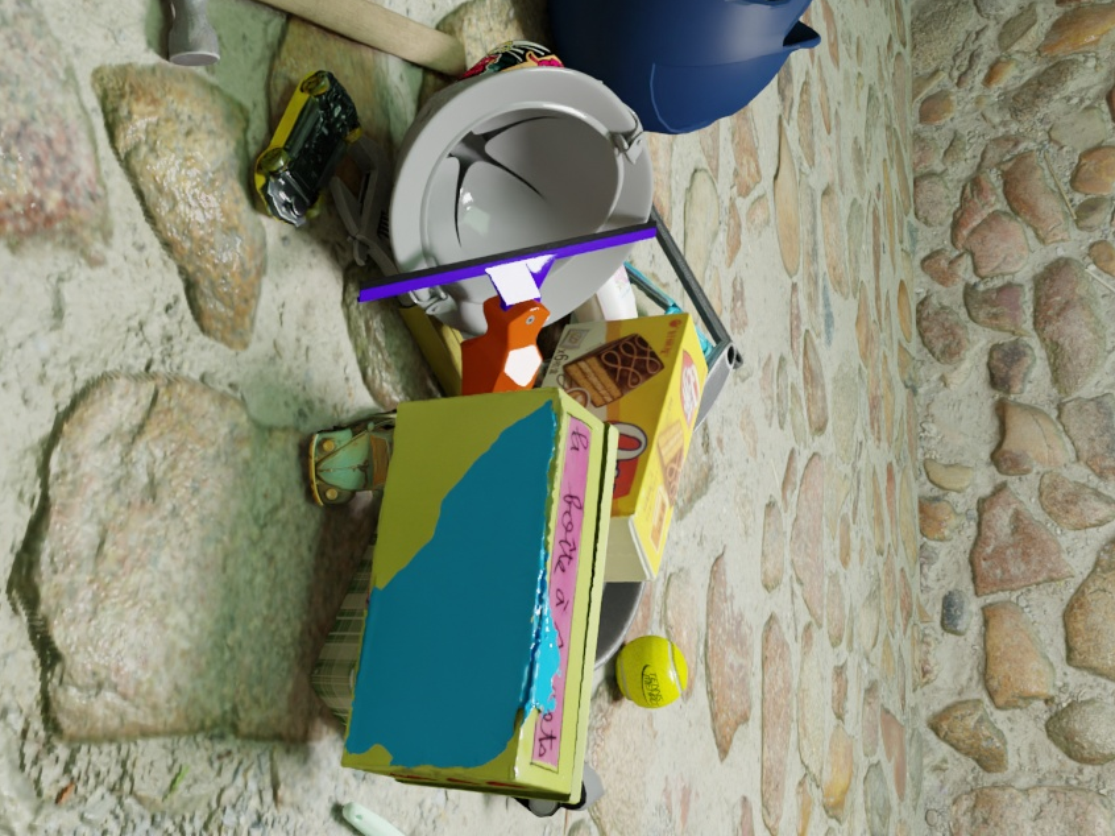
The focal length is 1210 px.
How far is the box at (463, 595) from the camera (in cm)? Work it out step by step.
Endpoints: (517, 391), (460, 789)
Physical size ≈ 23.1 cm
Size in the image = √((517 − 460)² + (789 − 391)²) = 402 px
Depth = focal length × physical size ÷ size in the image = 1210 × 23.1 ÷ 402 = 69.5 cm
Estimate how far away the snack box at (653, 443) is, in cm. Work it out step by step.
Endpoints: (572, 324), (652, 579)
Physical size ≈ 19.8 cm
Size in the image = √((652 − 572)² + (579 − 324)²) = 267 px
Depth = focal length × physical size ÷ size in the image = 1210 × 19.8 ÷ 267 = 89.7 cm
